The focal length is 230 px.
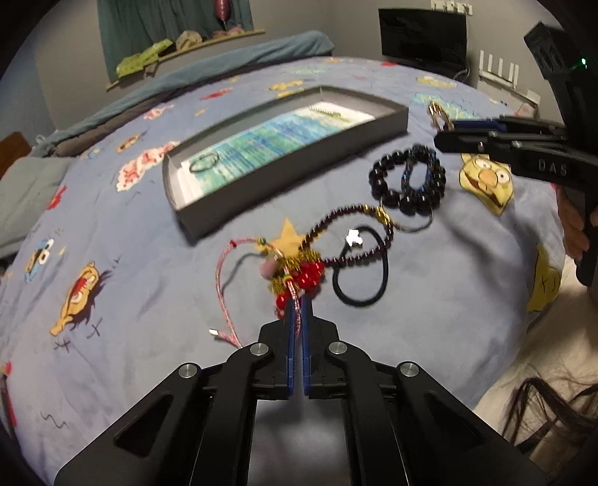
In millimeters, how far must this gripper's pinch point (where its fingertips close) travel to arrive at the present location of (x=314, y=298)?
21

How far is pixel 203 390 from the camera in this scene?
0.207ft

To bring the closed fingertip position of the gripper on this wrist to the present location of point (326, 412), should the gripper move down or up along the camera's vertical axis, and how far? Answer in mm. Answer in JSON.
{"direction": "down", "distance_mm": 59}

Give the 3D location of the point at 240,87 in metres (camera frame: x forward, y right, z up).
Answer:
(0.641, -0.202, 0.553)

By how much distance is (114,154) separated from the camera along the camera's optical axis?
1.539 feet

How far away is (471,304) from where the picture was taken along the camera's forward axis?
0.414ft

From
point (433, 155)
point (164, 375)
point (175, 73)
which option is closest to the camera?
point (164, 375)

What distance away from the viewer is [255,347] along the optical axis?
7.9 centimetres

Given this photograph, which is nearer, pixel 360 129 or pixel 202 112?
pixel 360 129

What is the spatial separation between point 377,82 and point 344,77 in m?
0.117

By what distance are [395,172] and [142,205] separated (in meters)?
0.309

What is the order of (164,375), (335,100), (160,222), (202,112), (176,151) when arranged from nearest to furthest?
(164,375)
(160,222)
(176,151)
(335,100)
(202,112)

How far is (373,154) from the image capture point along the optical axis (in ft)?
0.752

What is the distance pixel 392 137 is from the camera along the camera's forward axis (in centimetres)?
24.7

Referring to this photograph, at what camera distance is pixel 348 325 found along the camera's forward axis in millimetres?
135

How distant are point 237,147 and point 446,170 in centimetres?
26.9

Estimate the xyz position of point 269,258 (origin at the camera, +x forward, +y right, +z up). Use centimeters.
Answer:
(16.5, -2.1, -0.8)

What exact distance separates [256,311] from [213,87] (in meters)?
1.042

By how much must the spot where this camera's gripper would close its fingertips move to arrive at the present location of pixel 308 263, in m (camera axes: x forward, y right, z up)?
(0.027, 0.006, 0.024)

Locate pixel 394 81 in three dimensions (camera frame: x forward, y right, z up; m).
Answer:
(0.474, 0.262, 0.459)

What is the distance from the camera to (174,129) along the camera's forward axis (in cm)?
45.3

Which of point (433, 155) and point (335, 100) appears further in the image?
point (335, 100)

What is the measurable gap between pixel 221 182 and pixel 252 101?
356 millimetres

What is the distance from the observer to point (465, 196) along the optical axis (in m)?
0.179

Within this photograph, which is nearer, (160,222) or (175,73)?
(160,222)

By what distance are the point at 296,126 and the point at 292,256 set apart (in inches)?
9.08

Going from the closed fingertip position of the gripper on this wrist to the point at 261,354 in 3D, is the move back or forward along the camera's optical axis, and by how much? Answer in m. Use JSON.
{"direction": "back", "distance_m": 0.055}
